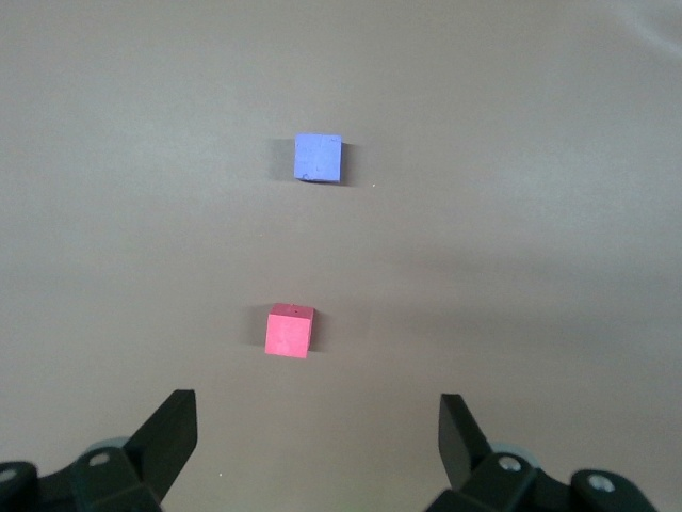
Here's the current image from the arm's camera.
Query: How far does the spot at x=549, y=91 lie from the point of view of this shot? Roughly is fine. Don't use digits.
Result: fifty-nine centimetres
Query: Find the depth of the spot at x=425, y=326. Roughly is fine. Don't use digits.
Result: sixty-four centimetres
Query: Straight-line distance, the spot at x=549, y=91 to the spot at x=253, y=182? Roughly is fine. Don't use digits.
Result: forty-five centimetres
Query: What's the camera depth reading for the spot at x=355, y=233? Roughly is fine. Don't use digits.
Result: sixty-two centimetres
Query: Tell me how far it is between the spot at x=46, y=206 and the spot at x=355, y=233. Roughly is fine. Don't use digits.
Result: forty-six centimetres
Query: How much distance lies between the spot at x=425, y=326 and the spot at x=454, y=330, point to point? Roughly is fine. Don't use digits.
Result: five centimetres
